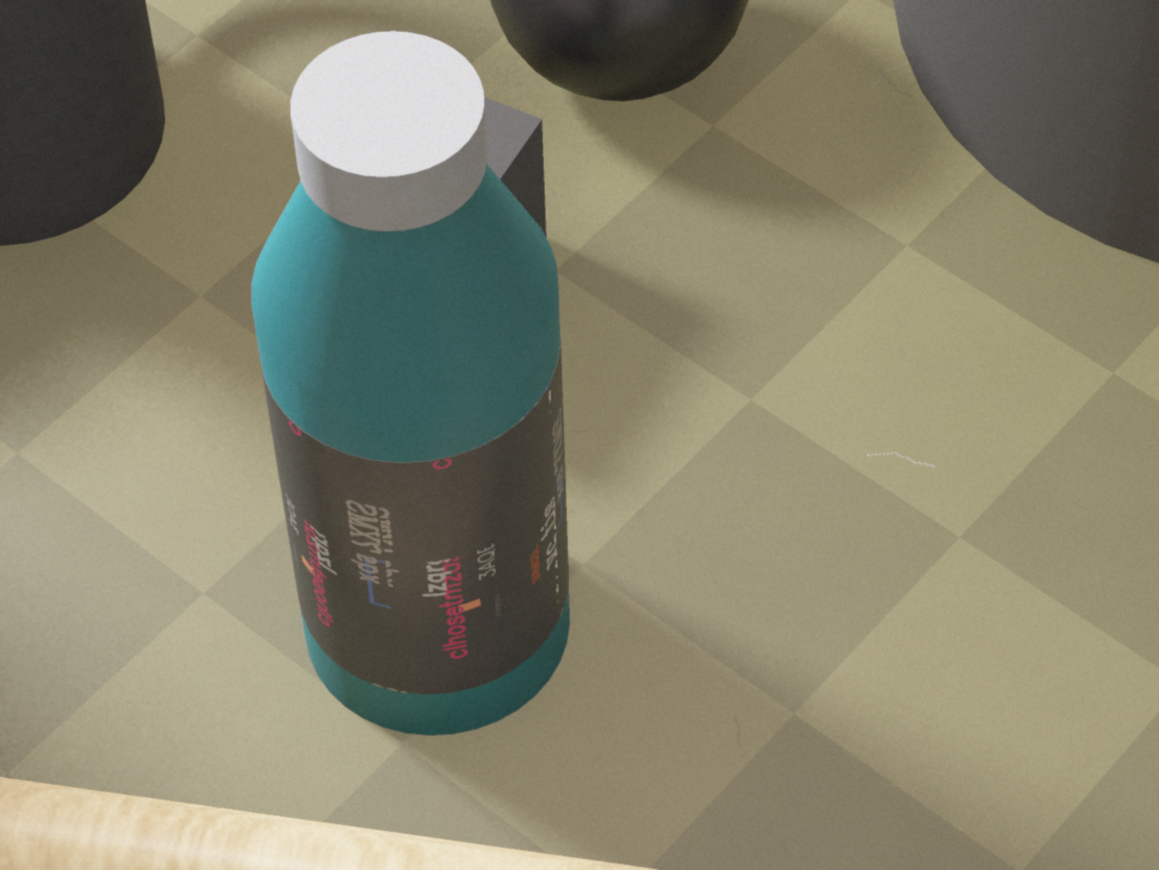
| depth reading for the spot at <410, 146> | 48.4 cm. |
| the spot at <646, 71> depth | 65.7 cm. |
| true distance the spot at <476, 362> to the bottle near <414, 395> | 1.1 cm. |
